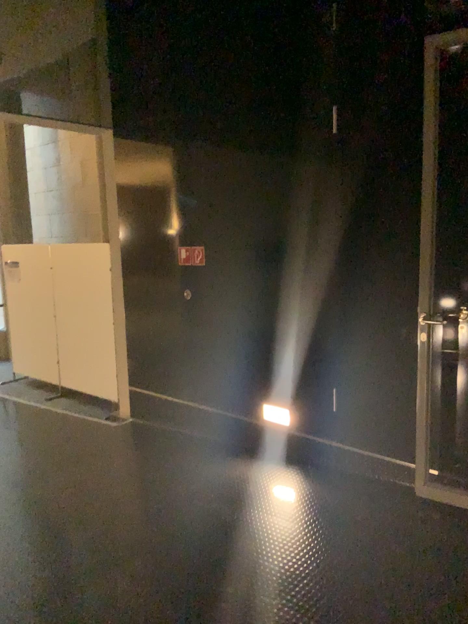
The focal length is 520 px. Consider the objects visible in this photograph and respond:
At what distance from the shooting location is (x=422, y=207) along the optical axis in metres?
2.79

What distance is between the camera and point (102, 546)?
2.85 metres

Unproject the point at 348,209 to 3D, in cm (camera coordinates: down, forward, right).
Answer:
(-61, 333, 74)

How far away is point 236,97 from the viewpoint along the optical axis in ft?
12.6

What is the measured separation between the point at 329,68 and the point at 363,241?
1.14 m

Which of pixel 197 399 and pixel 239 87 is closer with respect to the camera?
pixel 239 87

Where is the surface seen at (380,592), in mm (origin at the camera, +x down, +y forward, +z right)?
(1279, 2316, 656)

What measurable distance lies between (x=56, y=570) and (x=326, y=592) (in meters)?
1.36

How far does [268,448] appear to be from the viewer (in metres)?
3.99

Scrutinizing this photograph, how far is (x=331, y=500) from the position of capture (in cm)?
320

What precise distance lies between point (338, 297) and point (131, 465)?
199 cm

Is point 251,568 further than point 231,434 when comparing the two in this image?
No

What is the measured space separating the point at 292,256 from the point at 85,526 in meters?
2.17

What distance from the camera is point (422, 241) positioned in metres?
2.79

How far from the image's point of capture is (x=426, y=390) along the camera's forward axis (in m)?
2.90

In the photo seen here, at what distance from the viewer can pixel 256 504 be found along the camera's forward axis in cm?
324

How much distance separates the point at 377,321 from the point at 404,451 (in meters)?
0.84

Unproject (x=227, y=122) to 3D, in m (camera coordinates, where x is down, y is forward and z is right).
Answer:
(-1.37, 3.89, -0.05)

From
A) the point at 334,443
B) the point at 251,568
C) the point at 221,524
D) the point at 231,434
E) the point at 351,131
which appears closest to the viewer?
the point at 251,568

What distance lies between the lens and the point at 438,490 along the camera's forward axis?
301 centimetres

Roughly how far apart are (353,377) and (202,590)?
1.66 meters

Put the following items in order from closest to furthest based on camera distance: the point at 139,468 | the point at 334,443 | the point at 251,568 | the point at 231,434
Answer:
the point at 251,568
the point at 334,443
the point at 139,468
the point at 231,434
